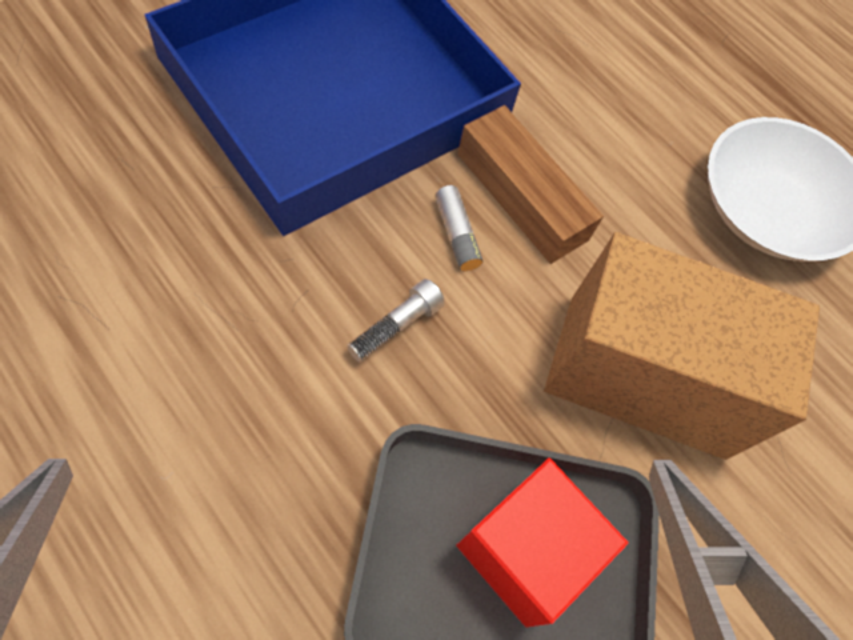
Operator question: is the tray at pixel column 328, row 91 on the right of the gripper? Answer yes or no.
no
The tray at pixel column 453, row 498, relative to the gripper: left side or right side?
right
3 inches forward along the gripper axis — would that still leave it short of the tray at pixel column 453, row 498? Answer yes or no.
yes
